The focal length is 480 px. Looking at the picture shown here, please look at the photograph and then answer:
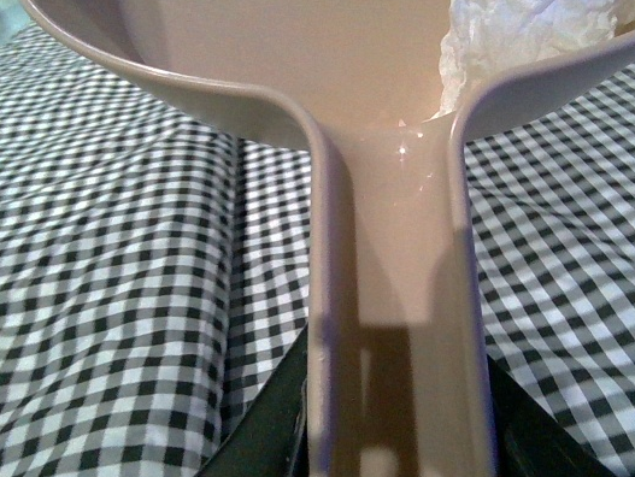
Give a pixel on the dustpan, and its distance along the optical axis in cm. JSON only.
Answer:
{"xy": [234, 25], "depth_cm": 17.7}

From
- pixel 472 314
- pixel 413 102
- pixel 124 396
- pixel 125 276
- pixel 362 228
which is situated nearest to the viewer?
pixel 472 314

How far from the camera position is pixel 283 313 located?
0.39 meters

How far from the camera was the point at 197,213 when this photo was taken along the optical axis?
420mm

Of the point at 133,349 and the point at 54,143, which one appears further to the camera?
the point at 54,143

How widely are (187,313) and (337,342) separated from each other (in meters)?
0.27

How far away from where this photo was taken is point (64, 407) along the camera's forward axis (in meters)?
0.29

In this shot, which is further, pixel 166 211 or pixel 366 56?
pixel 166 211

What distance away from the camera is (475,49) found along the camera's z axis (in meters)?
0.14

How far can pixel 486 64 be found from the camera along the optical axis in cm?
14.0

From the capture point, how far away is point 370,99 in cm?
16.3

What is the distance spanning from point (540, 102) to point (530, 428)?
0.226 feet

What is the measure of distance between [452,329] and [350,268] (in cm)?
2.2

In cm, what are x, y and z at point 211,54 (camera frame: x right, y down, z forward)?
(-3.8, -6.6, 17.3)

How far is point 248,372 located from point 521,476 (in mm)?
309

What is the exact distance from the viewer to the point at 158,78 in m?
0.10

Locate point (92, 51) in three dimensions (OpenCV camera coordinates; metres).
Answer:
(-0.050, -0.042, 0.109)

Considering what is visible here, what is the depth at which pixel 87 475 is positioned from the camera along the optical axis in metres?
0.25
